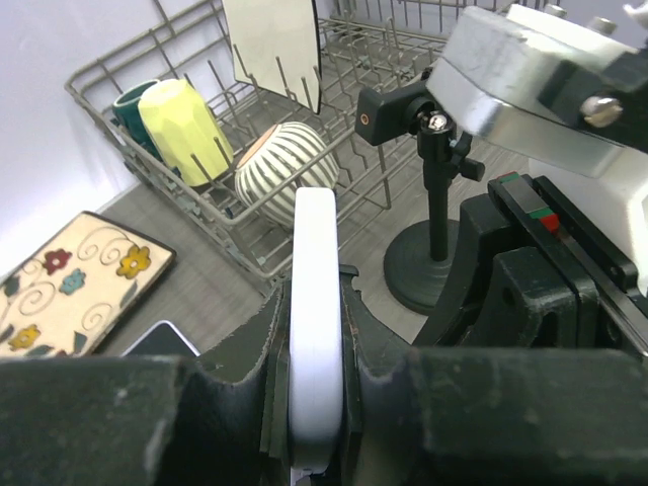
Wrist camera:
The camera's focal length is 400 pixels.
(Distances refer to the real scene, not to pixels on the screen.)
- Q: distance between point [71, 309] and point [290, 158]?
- roughly 33.2 centimetres
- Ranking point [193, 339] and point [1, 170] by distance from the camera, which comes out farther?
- It would be point [1, 170].
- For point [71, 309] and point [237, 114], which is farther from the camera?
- Point [237, 114] sits farther back.
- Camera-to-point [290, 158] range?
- Estimated at 35.4 centimetres.
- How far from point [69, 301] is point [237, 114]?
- Straight line: 37.0 centimetres.
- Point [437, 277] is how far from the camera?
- It's 37.6 centimetres away.
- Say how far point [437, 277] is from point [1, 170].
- They're about 57.8 centimetres apart.
